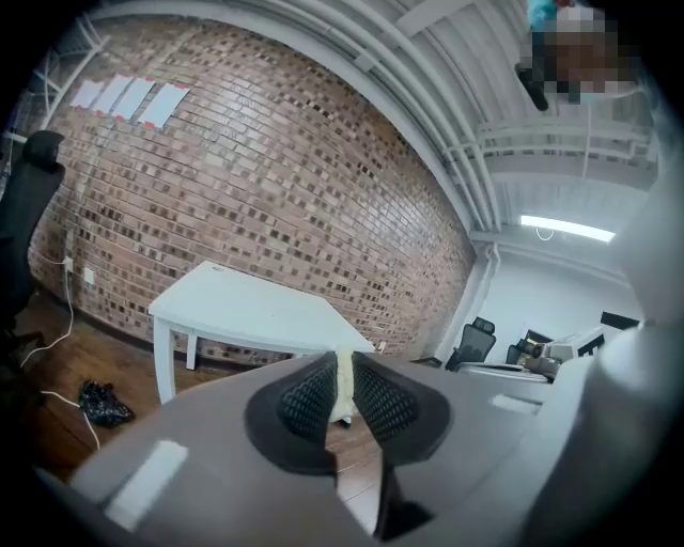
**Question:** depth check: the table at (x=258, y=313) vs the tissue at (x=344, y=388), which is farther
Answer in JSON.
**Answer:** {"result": "table"}

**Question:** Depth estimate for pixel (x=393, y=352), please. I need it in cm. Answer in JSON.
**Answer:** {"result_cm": 188.4}

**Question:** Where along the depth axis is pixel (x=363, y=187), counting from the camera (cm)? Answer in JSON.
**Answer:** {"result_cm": 113.0}

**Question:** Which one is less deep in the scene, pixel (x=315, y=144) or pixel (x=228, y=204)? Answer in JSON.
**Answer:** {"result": "pixel (x=228, y=204)"}

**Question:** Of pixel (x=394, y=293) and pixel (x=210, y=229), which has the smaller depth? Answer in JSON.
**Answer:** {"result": "pixel (x=210, y=229)"}

